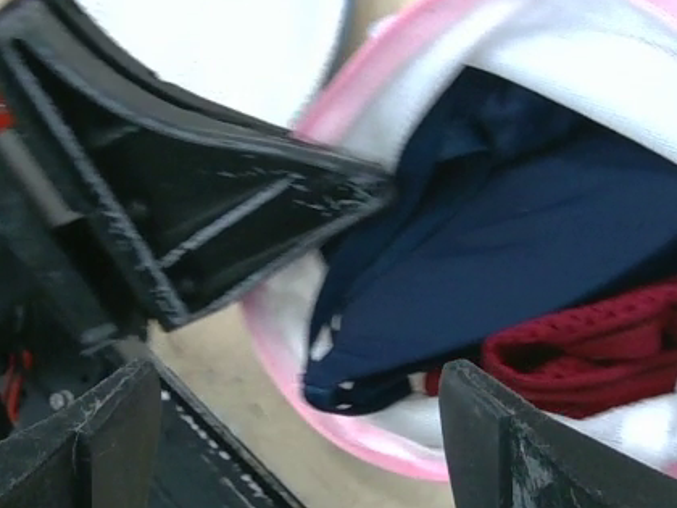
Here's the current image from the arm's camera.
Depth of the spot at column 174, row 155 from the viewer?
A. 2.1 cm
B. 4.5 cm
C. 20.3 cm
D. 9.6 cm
C
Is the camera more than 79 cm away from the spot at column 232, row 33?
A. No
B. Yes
A
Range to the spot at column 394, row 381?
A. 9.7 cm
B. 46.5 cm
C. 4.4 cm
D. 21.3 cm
D
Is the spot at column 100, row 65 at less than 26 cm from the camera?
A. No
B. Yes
B
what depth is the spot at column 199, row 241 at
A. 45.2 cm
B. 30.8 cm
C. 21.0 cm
C
